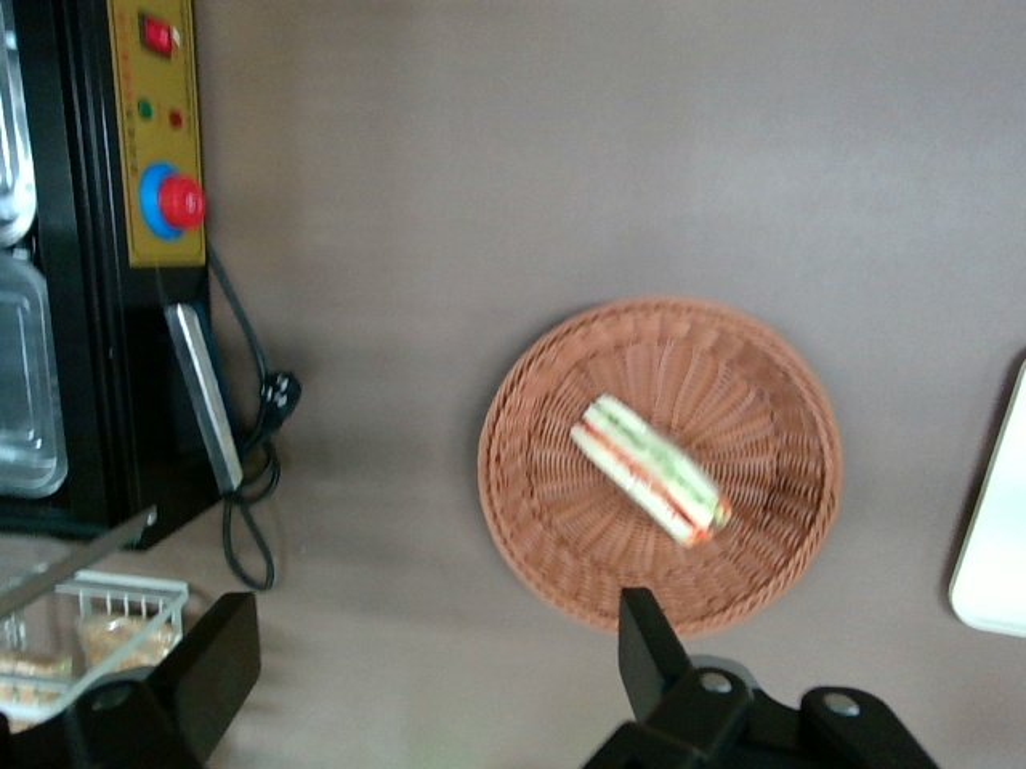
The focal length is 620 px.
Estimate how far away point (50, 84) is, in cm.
38.9
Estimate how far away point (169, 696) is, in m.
0.108
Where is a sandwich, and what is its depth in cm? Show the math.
Location: (648, 471)
Opposite edges: (628, 494), (674, 446)
Apparent size = √((674 − 628)² + (494 − 446)²) = 66 px
True size ≈ 5.1 cm
Distance = focal length × true size / apparent size = 620 × 5.1 / 66 = 47.9 cm
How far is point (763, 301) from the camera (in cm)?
51.8
